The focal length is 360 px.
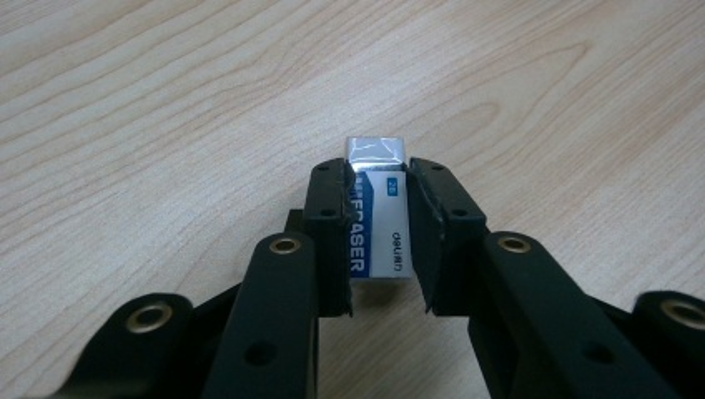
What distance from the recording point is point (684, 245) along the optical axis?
109 millimetres

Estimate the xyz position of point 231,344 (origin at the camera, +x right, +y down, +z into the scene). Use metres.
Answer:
(-0.017, 0.021, 0.051)

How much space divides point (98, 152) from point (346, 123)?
0.271ft

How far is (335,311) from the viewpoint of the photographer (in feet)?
0.261

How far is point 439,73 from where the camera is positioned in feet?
0.432

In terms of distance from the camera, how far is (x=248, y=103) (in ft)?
0.413

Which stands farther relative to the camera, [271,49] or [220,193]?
[271,49]

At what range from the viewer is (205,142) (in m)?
0.120

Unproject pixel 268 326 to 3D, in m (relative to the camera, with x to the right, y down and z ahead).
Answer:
(-0.013, 0.019, 0.054)

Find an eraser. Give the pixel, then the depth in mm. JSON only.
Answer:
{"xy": [378, 220], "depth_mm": 90}

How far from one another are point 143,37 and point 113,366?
0.422 feet

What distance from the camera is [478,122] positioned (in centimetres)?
12.4

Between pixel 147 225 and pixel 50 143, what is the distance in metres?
0.047

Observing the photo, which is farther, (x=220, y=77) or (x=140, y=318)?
(x=220, y=77)

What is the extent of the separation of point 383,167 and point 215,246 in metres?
0.055

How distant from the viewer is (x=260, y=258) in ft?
0.222

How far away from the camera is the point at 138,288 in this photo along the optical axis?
0.337 ft

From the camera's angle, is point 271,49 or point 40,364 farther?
point 271,49
